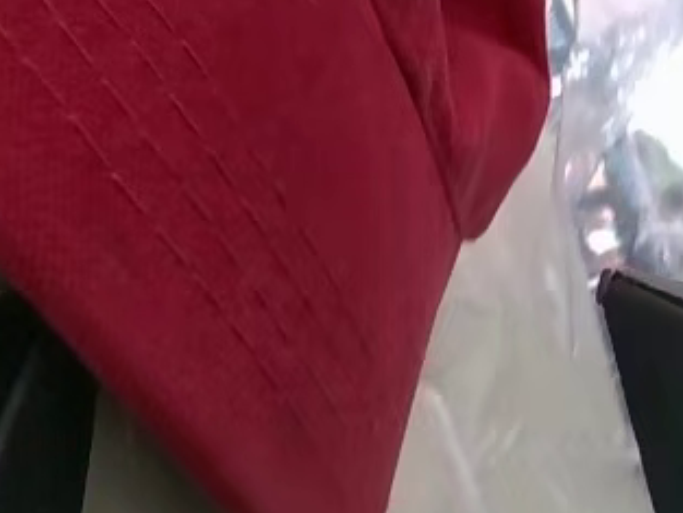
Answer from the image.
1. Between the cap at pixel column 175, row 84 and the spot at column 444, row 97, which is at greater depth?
The spot at column 444, row 97, by depth.
